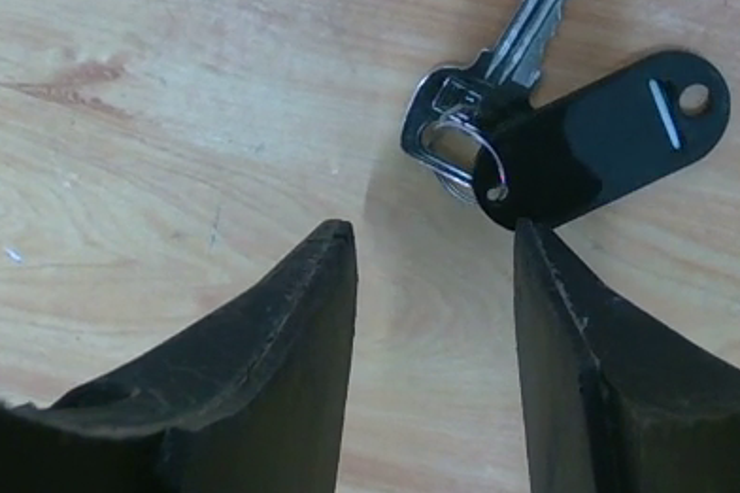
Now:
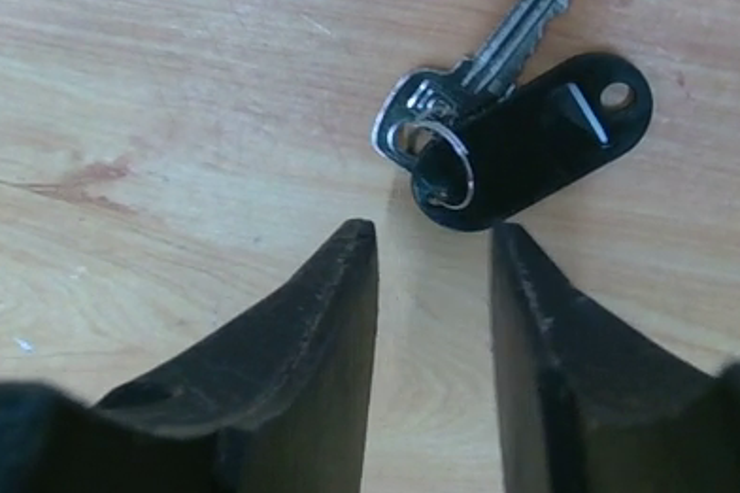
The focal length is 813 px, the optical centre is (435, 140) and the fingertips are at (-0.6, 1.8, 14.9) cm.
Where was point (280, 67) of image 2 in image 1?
out of view
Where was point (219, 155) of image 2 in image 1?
[221, 57]
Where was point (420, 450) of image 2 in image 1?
[423, 374]
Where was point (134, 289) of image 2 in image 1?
[128, 199]
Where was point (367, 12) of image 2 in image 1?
out of view
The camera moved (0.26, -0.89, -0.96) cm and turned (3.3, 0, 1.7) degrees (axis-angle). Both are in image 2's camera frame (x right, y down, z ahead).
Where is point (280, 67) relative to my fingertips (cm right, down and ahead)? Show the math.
Match in image 1: out of view, so can't triangulate
Depth ≈ 15.7 cm
Right of the camera = (x - centre x) · depth / focal length = (280 - 435) · 15.7 / 813 = -3.0 cm
Down from the camera = (y - centre y) · depth / focal length = (67 - 140) · 15.7 / 813 = -1.4 cm
From the fingertips = (right, down, depth) - fingertips = (-3.0, -1.4, 15.7) - (-0.6, 1.8, 14.9) = (-2.4, -3.2, 0.8) cm
Between the fingers? no
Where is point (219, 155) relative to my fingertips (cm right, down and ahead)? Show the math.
Match in image 1: (221, 57)
Lens distortion: small
Corrected for the turn = (221, 57) rotated by (-3.3, 0, -1.7) degrees = (220, 110)
Disparity in y = 110 - 155 = -45 px
Pixels from centre = 110 - 140 = -30 px
Depth = (focal length · move down - pixels from centre · move ahead) / disparity = (813 · (-0.89) - (-30) · (-0.96)) / (-45) = (-723.57 - 28.8) / (-45) = -752.37 / (-45) = 16.7 cm
Right of the camera = (x - centre x) · depth / focal length = (219 - 435) · 16.7 / 813 = -4.4 cm
Down from the camera = (y - centre y) · depth / focal length = (155 - 140) · 16.7 / 813 = 0.3 cm
From the fingertips = (right, down, depth) - fingertips = (-4.4, 0.3, 16.7) - (-0.6, 1.8, 14.9) = (-3.8, -1.5, 1.8) cm
Between the fingers? no
